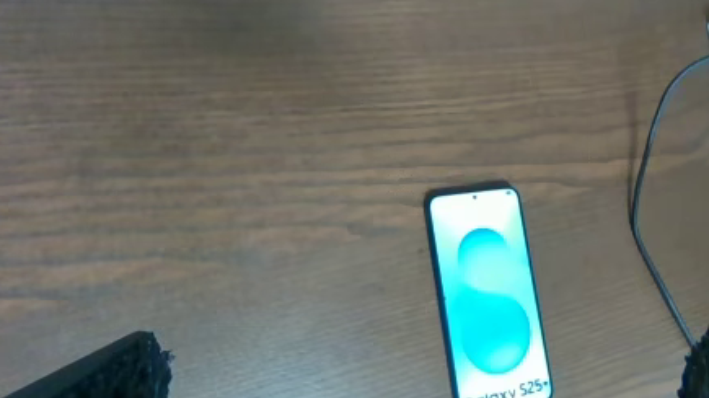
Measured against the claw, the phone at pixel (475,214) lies right.
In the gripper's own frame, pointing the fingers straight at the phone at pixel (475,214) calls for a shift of 3.3 centimeters to the right and 12.1 centimeters down.
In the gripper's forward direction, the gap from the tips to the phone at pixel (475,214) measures 26.2 centimeters.
